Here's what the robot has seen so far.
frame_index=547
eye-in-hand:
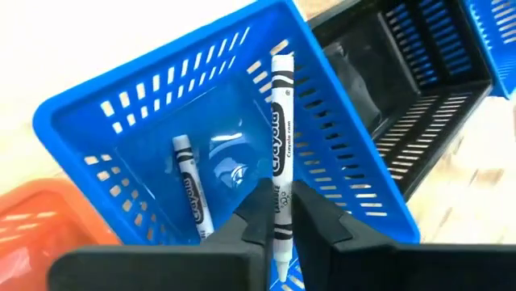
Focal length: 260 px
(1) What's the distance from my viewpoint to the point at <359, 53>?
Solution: 21.8 centimeters
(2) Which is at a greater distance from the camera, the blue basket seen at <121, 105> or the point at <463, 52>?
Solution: the point at <463, 52>
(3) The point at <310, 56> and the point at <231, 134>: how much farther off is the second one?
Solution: 3.4 centimeters
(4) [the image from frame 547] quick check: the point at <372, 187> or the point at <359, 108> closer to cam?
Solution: the point at <372, 187>
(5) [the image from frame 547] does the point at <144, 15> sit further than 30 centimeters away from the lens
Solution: no
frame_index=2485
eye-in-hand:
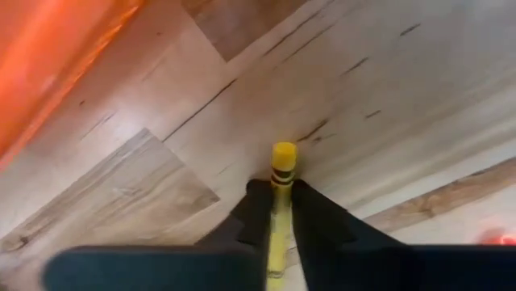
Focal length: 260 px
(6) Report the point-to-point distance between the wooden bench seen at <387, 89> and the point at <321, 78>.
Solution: 1.8 centimeters
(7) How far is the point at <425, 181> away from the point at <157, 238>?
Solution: 11.2 centimeters
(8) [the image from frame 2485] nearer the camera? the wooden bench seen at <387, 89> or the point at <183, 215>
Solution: the wooden bench seen at <387, 89>
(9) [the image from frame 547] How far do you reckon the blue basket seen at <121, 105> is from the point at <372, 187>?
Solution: 13.3 centimeters
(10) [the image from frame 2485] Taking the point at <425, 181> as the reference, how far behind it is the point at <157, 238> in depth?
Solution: 2.8 centimeters
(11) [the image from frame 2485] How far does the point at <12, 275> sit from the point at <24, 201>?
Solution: 6.7 centimeters
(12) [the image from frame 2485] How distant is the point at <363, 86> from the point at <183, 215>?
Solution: 8.4 centimeters
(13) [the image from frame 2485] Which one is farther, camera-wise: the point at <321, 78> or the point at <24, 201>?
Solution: the point at <24, 201>
